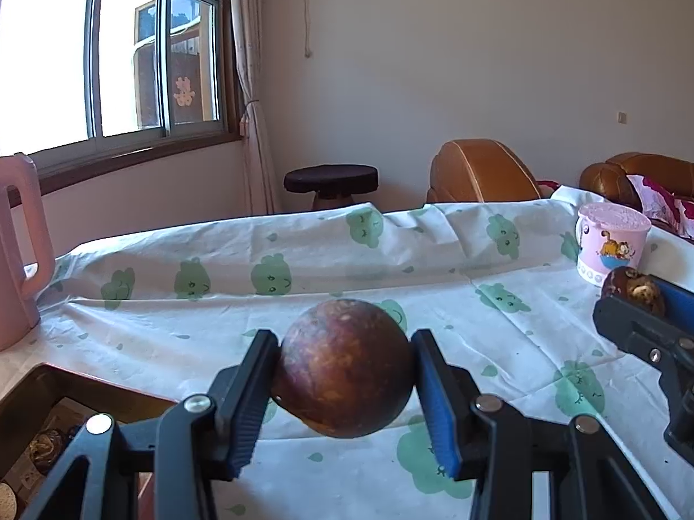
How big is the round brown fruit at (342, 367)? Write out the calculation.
True size ≈ 4.4 cm
Edge pixels: (281, 347), (411, 390)
Size in the image = √((411 - 281)² + (390 - 347)²) = 137 px
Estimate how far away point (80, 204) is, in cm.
101.3
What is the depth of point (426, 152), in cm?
235.3
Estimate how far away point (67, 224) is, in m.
0.953
